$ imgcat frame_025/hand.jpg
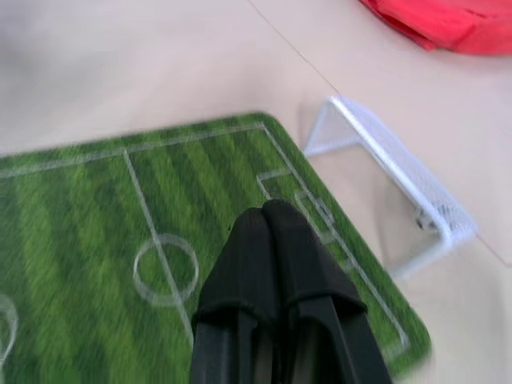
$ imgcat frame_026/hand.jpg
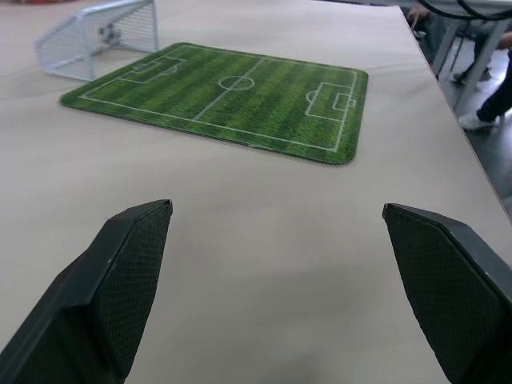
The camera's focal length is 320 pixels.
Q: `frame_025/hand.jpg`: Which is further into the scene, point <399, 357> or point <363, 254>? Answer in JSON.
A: {"answer": "point <363, 254>"}
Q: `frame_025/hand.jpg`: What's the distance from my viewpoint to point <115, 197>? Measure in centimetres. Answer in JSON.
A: {"answer_cm": 16}
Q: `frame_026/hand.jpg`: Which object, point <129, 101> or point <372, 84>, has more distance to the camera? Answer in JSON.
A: {"answer": "point <372, 84>"}
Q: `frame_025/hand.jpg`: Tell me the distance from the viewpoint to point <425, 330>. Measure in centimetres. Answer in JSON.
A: {"answer_cm": 16}
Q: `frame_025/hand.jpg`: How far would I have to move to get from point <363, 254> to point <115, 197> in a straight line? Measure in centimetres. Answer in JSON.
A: {"answer_cm": 14}
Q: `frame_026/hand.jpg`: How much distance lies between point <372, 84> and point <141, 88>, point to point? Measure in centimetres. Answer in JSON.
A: {"answer_cm": 22}
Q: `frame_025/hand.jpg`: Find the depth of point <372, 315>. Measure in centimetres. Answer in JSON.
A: {"answer_cm": 16}
